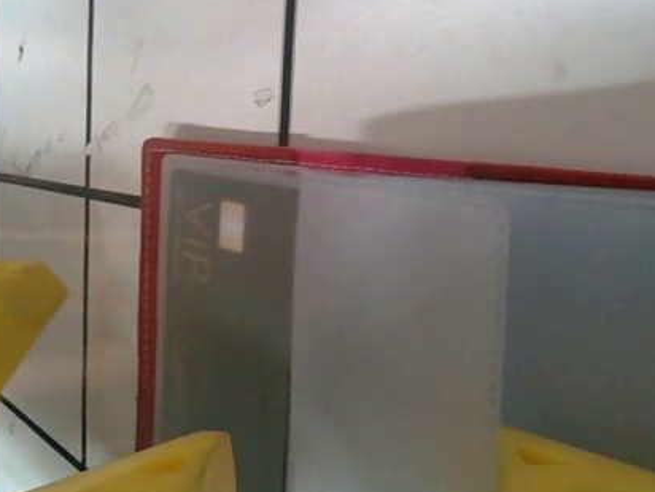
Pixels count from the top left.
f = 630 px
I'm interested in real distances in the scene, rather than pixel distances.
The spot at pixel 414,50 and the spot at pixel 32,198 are 18.9 cm apart.
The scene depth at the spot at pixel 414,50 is 11.6 cm.
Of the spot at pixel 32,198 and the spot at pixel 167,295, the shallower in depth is the spot at pixel 167,295.
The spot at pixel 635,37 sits 8.9 cm from the camera.
